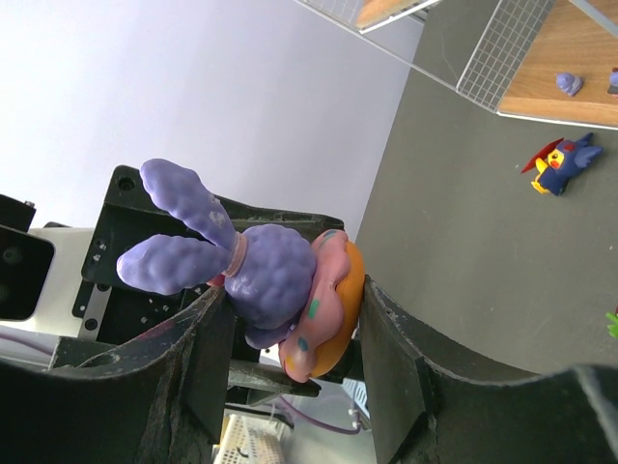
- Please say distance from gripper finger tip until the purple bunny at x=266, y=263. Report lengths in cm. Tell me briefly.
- About 2.3 cm straight-line.
